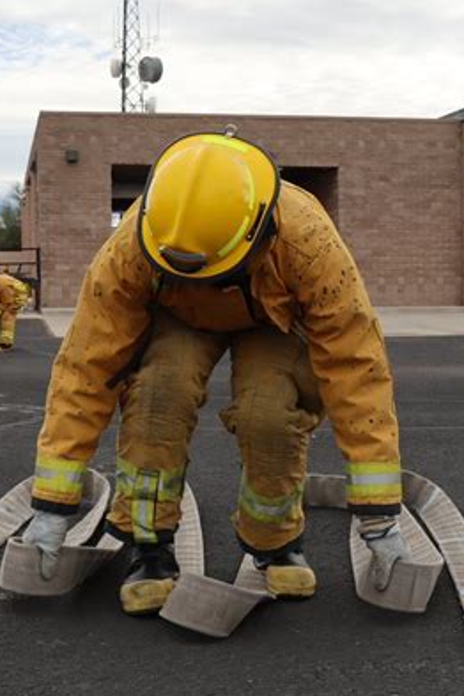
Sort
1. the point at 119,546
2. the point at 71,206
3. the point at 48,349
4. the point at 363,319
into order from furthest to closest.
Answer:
1. the point at 71,206
2. the point at 48,349
3. the point at 119,546
4. the point at 363,319

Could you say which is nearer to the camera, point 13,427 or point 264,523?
point 264,523

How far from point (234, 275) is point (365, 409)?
1.83 ft

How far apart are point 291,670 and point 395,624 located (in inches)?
18.9

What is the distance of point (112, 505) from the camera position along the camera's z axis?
12.0 feet

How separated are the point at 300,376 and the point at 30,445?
3.41 m

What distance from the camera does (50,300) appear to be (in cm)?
2580

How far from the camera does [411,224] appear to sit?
26.6 meters

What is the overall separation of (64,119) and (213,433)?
19518mm

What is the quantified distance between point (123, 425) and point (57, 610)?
1.93ft

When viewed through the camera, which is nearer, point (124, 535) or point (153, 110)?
point (124, 535)

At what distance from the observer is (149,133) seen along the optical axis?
25751 millimetres

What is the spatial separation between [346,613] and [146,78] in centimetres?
2740

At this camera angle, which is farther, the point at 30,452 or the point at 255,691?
the point at 30,452

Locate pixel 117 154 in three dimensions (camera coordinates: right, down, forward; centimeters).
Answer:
(-271, -458, 2548)

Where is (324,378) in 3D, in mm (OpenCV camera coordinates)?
(278, 90, 3243)

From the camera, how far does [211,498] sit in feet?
16.2

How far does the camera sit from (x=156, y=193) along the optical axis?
2968 millimetres

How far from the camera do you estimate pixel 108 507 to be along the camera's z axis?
3983 mm

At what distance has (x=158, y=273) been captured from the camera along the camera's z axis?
3147 mm

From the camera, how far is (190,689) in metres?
2.68

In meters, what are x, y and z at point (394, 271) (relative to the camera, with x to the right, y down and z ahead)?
(3.99, -1.88, 26.61)

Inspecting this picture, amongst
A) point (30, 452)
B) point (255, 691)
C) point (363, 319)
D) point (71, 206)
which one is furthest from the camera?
point (71, 206)
